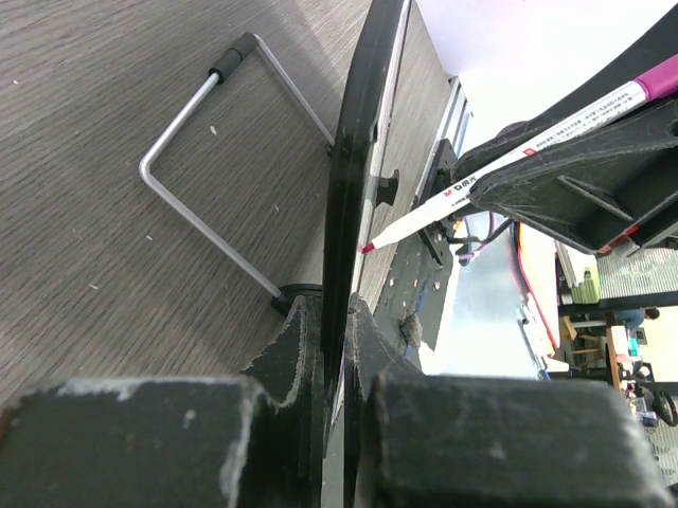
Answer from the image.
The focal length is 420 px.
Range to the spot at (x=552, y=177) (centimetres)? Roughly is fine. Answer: 17
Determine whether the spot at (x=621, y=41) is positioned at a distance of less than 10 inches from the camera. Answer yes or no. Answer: no
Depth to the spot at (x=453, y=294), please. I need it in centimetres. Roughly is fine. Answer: 50
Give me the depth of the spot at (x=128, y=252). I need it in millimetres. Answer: 185
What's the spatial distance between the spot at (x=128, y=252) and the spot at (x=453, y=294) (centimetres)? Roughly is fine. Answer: 40
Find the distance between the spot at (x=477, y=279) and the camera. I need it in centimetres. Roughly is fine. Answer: 59
